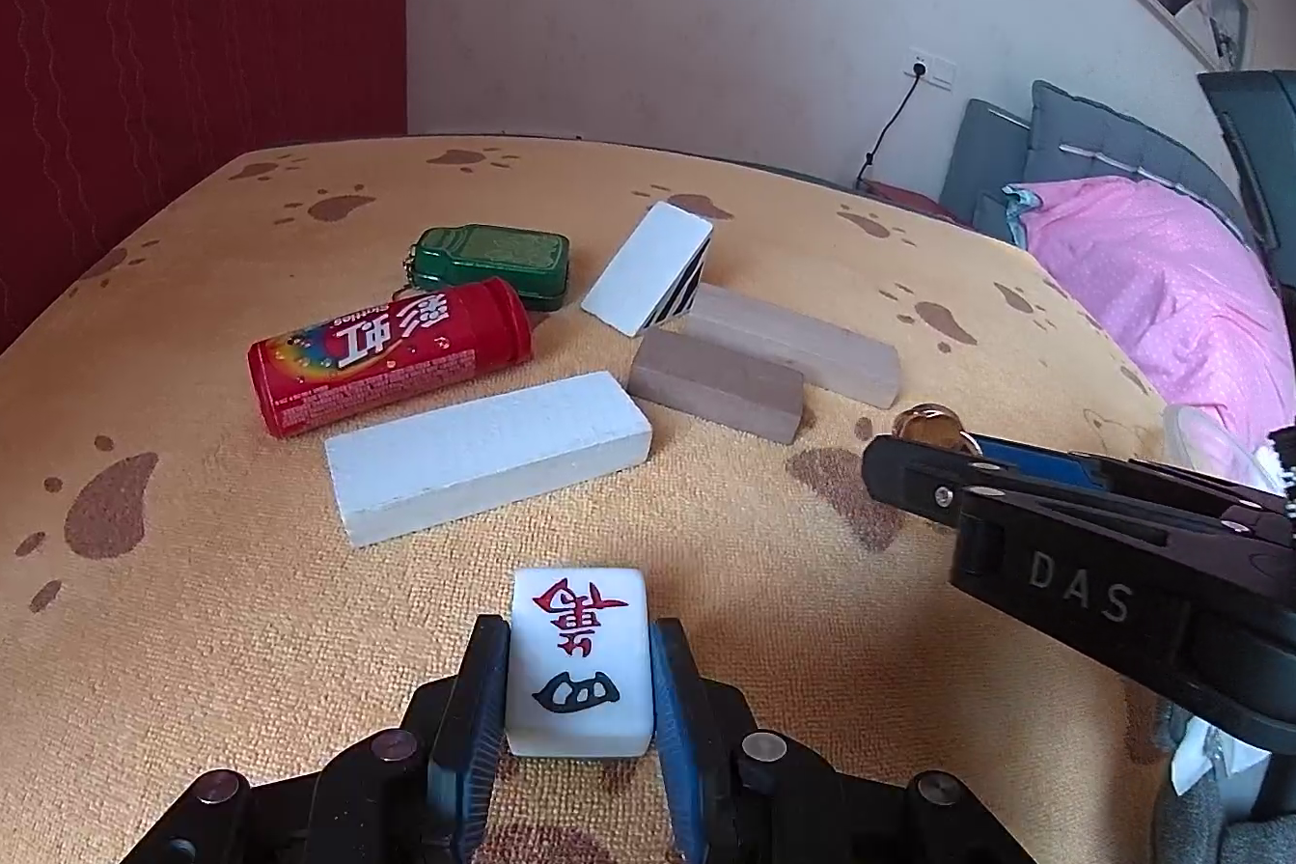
Question: One statement says the white block at x=436, y=465 is right of the image centre; another says it is left. Which should be accepted, the second or the first?
Answer: the second

Question: If the white block at x=436, y=465 were shoved to the left across the picture, would it head toward the middle or the edge?
Answer: the edge

